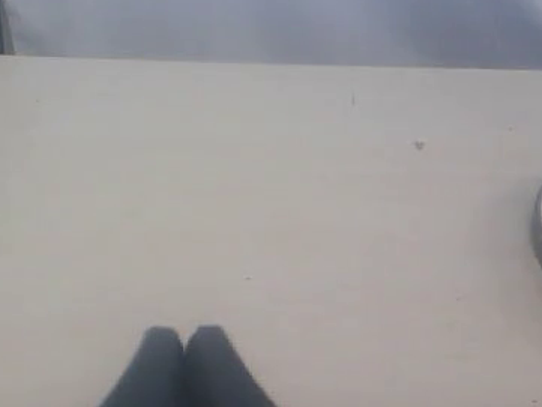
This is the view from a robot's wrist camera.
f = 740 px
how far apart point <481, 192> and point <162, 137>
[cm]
23.5 cm
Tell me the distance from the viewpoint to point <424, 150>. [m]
0.589 m
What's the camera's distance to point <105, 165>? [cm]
51.8 cm
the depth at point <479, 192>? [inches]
21.5 in
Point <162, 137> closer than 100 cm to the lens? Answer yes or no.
yes
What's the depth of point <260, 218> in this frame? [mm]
485 mm
